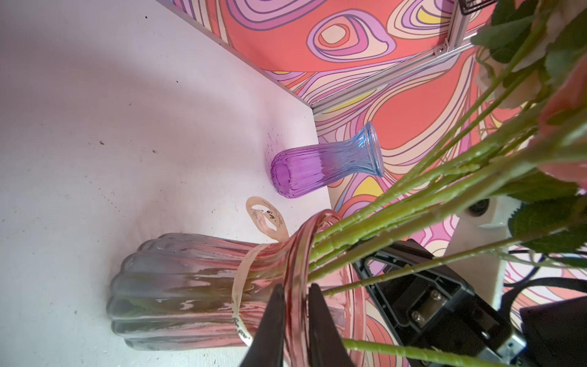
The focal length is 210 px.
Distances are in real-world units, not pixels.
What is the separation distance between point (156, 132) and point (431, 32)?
698 mm

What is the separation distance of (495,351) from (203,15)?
0.549 metres

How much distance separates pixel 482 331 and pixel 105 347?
30.5cm

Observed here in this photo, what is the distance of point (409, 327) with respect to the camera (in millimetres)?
154

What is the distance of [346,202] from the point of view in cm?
75.8

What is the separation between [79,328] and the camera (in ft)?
0.574

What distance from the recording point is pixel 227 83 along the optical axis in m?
0.398

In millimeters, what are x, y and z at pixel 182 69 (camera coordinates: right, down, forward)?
(-175, -159, 317)

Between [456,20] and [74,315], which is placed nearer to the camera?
[74,315]

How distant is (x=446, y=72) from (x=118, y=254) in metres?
0.837

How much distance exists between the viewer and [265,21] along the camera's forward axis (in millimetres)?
425

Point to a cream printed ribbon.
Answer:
(241, 276)

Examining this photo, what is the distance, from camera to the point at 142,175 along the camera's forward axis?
23.8 cm

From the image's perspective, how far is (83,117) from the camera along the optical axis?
20.5 cm

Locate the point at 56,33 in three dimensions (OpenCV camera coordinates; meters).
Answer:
(-0.235, -0.135, 0.202)

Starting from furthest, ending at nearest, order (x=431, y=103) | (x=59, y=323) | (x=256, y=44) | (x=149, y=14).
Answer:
1. (x=431, y=103)
2. (x=256, y=44)
3. (x=149, y=14)
4. (x=59, y=323)

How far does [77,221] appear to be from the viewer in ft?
0.613

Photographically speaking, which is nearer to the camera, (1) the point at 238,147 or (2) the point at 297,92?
(1) the point at 238,147
